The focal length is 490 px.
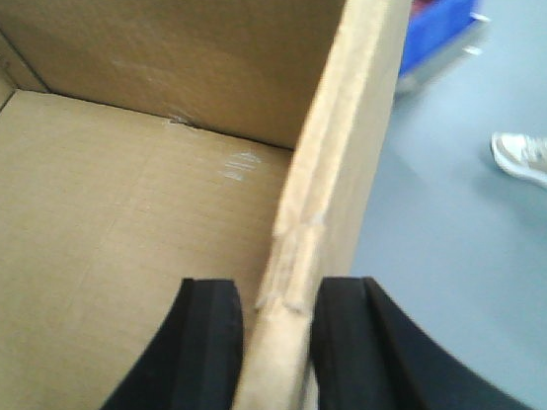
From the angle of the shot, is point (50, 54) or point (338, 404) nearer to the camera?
point (338, 404)

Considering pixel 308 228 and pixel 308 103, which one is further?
pixel 308 103

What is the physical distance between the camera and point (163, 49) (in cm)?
27.6

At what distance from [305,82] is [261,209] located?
10.4 centimetres

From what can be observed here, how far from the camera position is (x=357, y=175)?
0.15m

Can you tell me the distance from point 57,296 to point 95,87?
14.3 cm

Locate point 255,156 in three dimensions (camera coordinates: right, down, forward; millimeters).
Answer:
(-12, -33, 330)

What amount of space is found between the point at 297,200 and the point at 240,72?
18.1 centimetres

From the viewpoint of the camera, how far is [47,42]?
323mm

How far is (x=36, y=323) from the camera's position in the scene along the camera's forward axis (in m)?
0.30

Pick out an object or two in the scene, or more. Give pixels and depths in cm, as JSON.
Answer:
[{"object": "carton", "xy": [106, 233], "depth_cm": 31.0}]

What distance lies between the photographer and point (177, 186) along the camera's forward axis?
32.5 cm

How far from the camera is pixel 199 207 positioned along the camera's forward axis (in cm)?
32.3

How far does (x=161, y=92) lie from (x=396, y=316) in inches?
10.39

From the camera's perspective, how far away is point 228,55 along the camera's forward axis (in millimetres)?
258

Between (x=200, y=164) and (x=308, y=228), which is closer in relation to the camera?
(x=308, y=228)

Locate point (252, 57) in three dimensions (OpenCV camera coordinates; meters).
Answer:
(-0.011, -0.077, 0.253)

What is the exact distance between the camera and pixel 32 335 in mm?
300
